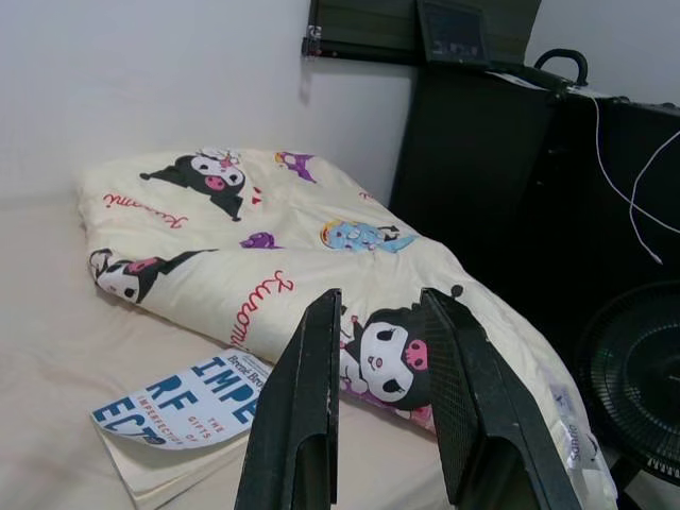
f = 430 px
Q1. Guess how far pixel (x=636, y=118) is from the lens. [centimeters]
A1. 96.2

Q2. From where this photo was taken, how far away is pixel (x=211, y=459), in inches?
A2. 18.8

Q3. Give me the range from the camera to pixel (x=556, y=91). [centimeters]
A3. 94.3

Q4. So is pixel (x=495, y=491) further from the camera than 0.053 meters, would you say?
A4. Yes.

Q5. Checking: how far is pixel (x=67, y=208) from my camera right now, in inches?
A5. 35.2

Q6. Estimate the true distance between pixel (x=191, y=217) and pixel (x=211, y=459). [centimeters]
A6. 49.6

